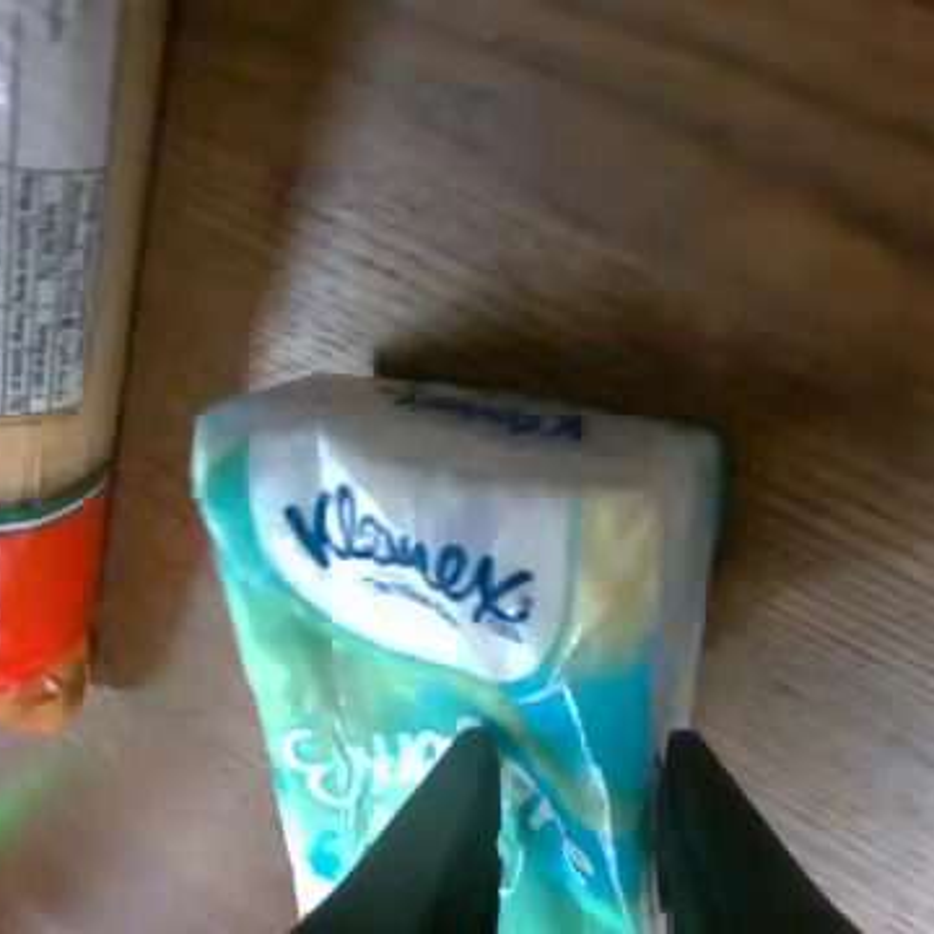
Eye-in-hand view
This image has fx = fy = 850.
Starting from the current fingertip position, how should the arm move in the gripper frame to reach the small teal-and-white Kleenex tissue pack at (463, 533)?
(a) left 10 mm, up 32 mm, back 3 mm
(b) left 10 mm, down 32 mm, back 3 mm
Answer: (a)
